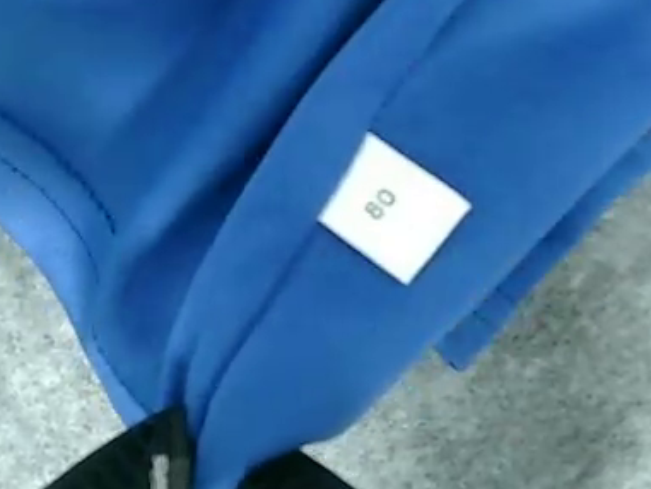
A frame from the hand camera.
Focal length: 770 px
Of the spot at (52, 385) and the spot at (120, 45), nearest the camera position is the spot at (120, 45).
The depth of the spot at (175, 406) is 12.7 centimetres.
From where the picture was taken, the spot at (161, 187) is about 12.5 centimetres away.
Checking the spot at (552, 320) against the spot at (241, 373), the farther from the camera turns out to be the spot at (552, 320).
